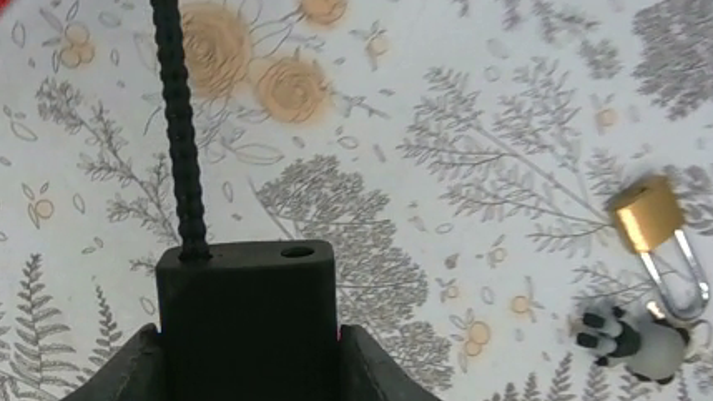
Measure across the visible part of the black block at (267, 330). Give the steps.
Actual size ≈ 3.2 cm
Opposite edges: (162, 334), (336, 328)
Size in the image = √((336 − 162)² + (334 − 328)²) = 174 px
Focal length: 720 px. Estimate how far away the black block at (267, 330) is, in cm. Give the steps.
Distance from the camera = focal length × actual size / size in the image = 720 × 3.2 / 174 = 13.2 cm
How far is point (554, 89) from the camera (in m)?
0.330
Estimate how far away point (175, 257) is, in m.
0.138
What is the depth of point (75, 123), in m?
0.294
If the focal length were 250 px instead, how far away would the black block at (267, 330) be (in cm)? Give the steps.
Distance from the camera = focal length × actual size / size in the image = 250 × 3.2 / 174 = 4.6 cm
